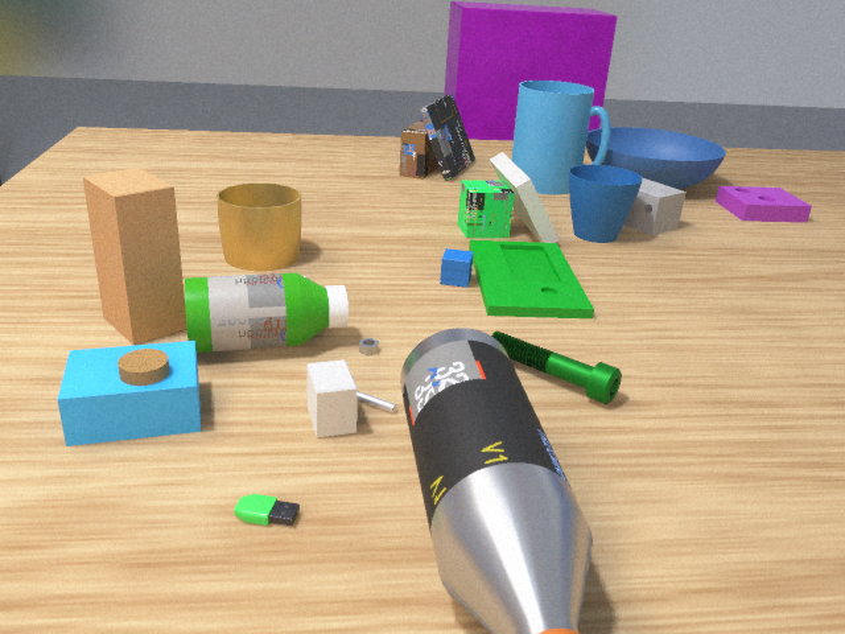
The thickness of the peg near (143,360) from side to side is 2.7 cm.
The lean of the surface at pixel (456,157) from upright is 26°.
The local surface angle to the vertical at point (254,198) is 1°.
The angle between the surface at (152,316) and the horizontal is 90°.
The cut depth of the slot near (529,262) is 0.5 cm.
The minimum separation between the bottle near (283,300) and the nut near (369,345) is 1.4 cm.
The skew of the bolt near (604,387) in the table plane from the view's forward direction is 55°.
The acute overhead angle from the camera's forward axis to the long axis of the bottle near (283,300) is 74°.
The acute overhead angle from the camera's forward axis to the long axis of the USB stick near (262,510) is 83°.
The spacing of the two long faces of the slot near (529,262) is 4.3 cm.
